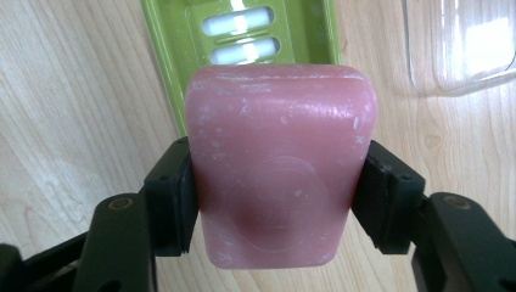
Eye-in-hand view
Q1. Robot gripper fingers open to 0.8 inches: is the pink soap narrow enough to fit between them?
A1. No.

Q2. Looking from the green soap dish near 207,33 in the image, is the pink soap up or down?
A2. Down.

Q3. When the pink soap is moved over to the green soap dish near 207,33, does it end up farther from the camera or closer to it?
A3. Farther.

